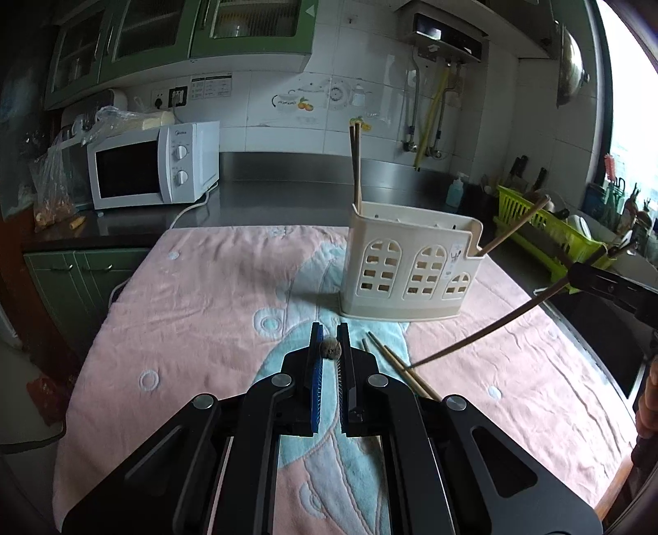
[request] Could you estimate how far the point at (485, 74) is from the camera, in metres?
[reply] around 0.740 m
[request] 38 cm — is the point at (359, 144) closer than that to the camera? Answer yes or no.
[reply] yes
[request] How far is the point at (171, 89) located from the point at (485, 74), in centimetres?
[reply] around 136.5 cm
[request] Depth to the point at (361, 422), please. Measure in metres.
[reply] around 0.065 m
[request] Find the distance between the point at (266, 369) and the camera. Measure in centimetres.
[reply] around 25.1 cm
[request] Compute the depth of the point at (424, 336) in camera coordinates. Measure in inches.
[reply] around 12.5 in
